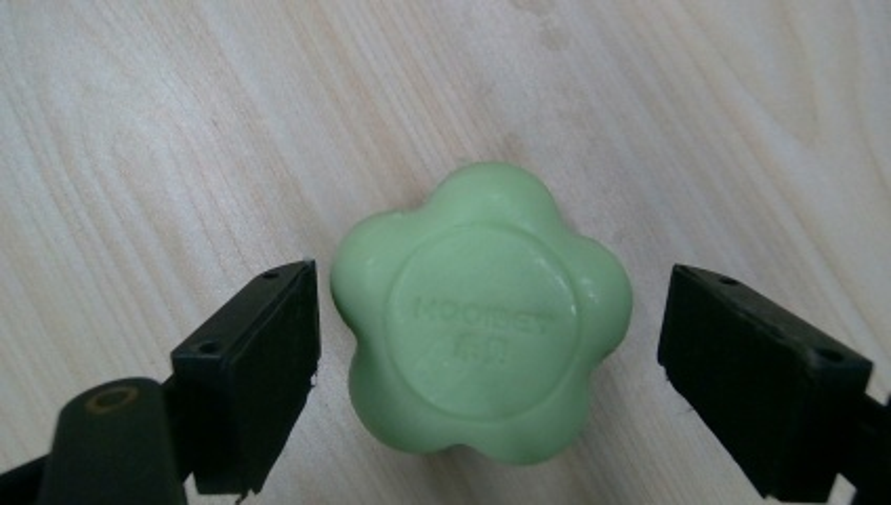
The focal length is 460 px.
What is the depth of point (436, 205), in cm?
9.4
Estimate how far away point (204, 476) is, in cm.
6.5
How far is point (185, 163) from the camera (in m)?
0.122
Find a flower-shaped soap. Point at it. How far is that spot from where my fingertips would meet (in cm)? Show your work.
Where the fingertips would meet: at (480, 278), depth ~ 11.2 cm
Flower-shaped soap: at (482, 312), depth ~ 9.0 cm
Forward = object depth - fingertip depth = 9.0 - 11.2 = -2.2 cm
Right of the fingertips ~ -0.1 cm
Down from the fingertips ~ 0.5 cm
Distance = sqrt(forward**2 + right**2 + down**2) = sqrt((-2.2)**2 + (-0.1)**2 + 0.5**2) = 2.3 cm
